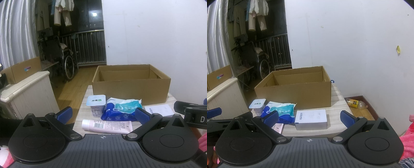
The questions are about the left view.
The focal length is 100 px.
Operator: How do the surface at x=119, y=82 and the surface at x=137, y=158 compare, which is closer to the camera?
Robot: surface at x=137, y=158
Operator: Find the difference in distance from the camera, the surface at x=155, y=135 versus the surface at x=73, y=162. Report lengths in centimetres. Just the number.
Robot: 2.0
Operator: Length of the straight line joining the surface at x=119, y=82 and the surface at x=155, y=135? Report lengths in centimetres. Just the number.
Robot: 27.9
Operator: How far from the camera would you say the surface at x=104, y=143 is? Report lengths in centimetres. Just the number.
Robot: 5.8
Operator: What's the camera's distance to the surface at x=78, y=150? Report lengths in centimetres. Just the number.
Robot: 5.0
